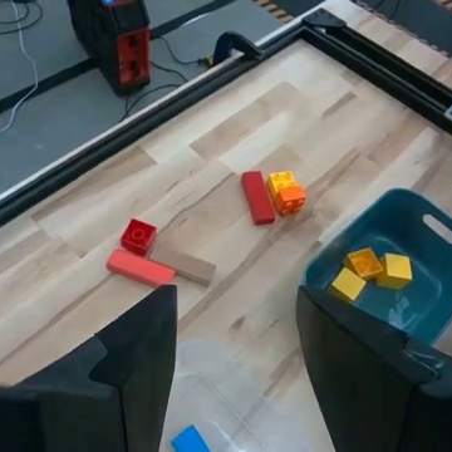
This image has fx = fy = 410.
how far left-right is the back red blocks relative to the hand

left by 85 mm

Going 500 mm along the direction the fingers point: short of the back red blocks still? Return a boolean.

false

